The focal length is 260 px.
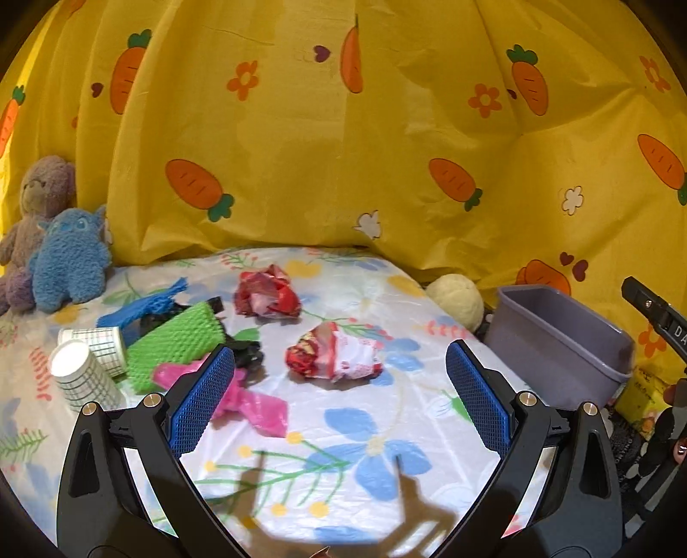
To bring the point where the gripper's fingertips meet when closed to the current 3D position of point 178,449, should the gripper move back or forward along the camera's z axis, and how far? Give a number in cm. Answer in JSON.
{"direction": "back", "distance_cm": 7.5}

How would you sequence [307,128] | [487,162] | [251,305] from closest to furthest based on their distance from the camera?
1. [251,305]
2. [307,128]
3. [487,162]

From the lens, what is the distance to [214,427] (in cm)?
17.8

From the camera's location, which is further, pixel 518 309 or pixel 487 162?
pixel 487 162

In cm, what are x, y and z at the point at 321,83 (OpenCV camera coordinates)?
(-2.9, -29.5, 32.8)

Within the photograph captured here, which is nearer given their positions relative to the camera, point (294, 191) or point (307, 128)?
point (307, 128)

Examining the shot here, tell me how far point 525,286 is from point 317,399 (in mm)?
363

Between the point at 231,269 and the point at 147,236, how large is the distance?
0.178 m

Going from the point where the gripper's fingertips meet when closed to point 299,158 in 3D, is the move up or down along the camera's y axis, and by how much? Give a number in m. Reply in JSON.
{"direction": "up", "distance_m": 0.225}

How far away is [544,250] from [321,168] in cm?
51.0

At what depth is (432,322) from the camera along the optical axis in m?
0.352

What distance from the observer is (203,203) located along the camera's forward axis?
460 millimetres

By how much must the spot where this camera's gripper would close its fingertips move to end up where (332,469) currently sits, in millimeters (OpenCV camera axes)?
(-5, 118, 31)

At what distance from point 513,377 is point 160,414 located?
34.0 cm

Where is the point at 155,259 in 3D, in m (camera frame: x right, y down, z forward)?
(-0.361, -0.026, 0.418)

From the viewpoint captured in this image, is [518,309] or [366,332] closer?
[518,309]

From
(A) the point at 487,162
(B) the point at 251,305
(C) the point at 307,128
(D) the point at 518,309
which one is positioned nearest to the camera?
(D) the point at 518,309

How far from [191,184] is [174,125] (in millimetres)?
128

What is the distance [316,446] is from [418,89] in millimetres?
635

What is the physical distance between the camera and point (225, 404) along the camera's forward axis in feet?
0.571

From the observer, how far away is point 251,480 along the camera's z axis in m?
0.141

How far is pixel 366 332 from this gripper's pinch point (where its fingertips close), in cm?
20.2

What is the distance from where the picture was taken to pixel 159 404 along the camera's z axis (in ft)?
0.201

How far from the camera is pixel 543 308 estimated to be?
0.383 metres

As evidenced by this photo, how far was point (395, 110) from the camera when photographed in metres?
0.462

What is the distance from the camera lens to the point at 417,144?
0.502 m

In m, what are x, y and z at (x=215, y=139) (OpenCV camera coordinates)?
(-0.236, -0.253, 0.407)
